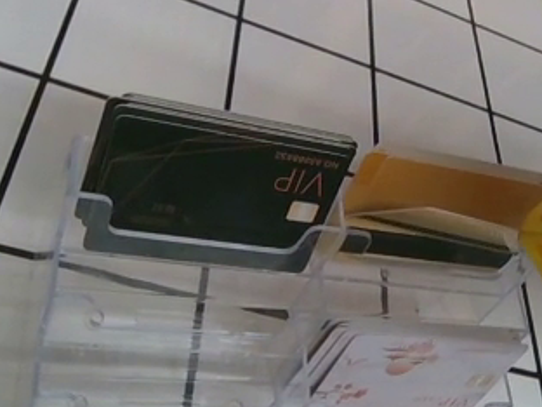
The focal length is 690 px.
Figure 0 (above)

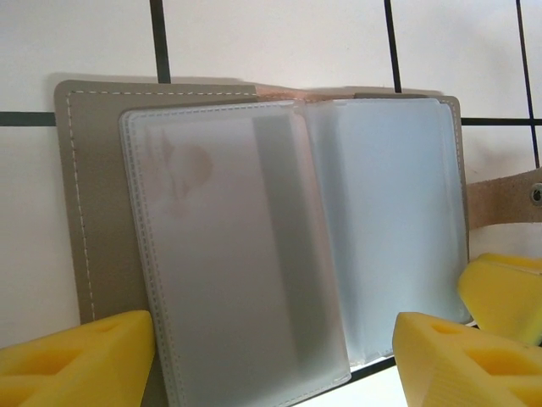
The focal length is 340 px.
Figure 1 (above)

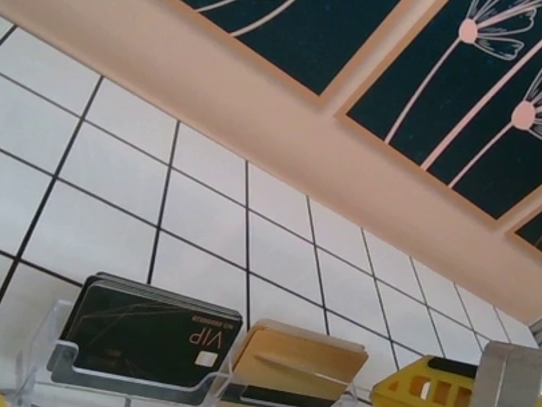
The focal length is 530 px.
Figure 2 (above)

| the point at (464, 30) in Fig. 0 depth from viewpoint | 54 cm. |
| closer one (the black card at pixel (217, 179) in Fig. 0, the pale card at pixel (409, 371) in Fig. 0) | The black card. |
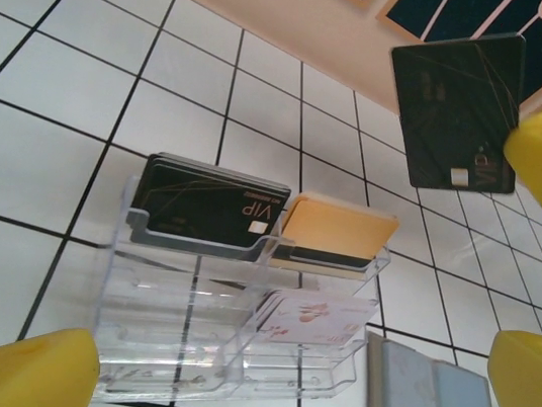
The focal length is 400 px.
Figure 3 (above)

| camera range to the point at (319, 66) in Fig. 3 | 62 cm. |
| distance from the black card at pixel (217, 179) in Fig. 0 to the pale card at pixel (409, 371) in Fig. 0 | 12 cm. |
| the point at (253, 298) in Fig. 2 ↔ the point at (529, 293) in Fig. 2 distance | 61 cm. |
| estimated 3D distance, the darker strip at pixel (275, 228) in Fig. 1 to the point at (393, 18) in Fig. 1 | 11 cm. |
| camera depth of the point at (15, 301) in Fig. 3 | 26 cm. |
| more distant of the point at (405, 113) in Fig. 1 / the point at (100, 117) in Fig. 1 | The point at (405, 113) in Fig. 1. |
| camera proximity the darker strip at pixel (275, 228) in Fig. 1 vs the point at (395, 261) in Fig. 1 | The darker strip at pixel (275, 228) in Fig. 1. |
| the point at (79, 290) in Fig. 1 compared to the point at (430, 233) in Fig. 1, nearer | The point at (79, 290) in Fig. 1. |
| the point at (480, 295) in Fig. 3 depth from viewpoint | 51 cm. |
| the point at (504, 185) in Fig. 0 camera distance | 27 cm. |
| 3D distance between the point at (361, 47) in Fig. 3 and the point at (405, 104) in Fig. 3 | 47 cm. |
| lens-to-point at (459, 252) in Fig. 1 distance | 14 cm. |
